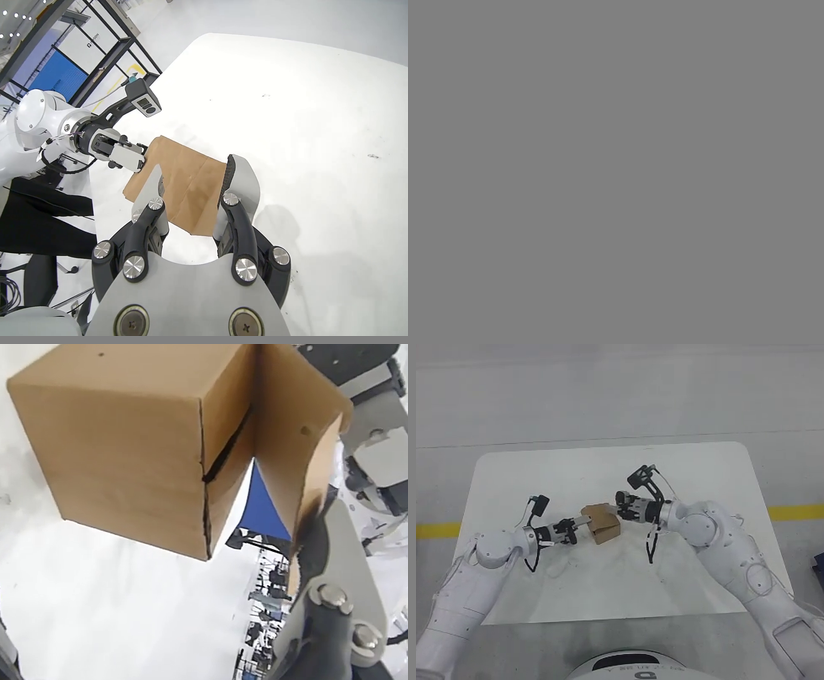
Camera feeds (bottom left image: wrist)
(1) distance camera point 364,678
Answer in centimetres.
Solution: 8.4cm
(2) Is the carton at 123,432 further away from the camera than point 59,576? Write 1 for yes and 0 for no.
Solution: 0
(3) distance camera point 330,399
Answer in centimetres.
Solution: 10.4cm
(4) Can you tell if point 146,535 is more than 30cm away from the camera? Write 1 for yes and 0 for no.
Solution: 0
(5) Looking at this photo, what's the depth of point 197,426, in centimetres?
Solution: 11.2cm
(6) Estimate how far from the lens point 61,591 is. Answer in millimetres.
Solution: 193mm
